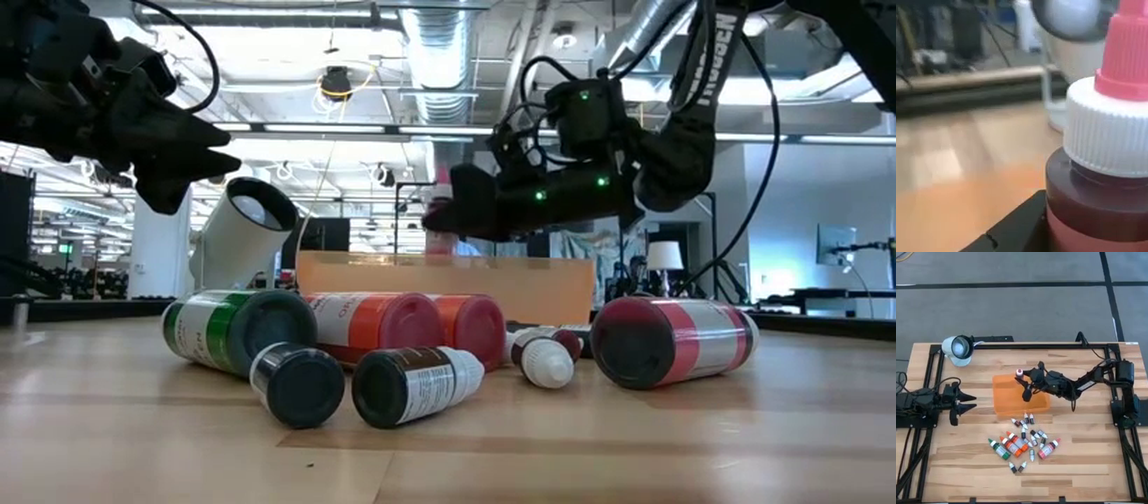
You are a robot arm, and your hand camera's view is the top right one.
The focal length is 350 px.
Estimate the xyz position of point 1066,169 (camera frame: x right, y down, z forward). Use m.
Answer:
(0.010, 0.010, 0.080)

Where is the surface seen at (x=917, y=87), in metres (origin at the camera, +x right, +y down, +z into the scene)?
(-0.147, -0.054, 0.526)

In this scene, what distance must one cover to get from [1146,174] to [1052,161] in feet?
0.08

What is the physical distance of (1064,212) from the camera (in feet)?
0.25

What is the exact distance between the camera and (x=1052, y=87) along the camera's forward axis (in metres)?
0.54

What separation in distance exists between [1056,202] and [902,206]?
0.26 m

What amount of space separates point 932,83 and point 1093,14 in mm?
284

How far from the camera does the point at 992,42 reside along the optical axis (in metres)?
3.78

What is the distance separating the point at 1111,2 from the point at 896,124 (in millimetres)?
298

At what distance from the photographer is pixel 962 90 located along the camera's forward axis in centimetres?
53.3

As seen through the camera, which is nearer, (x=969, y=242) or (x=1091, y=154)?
(x=1091, y=154)

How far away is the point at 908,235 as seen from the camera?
0.27 metres

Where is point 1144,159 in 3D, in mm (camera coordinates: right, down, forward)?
(25, 7, 67)

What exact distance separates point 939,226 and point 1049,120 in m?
0.21

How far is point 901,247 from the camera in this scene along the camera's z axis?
259 mm

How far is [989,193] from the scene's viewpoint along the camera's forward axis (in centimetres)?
31.5

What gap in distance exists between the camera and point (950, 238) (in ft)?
0.87

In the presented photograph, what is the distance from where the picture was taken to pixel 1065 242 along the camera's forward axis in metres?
0.08

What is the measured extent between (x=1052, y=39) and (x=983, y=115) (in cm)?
16.3

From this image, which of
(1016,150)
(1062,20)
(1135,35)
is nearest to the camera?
(1135,35)

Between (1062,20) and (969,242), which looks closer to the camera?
(969,242)

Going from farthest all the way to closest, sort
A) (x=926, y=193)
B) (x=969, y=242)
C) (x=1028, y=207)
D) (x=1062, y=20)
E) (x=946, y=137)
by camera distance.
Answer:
(x=946, y=137) > (x=1062, y=20) > (x=926, y=193) > (x=969, y=242) > (x=1028, y=207)
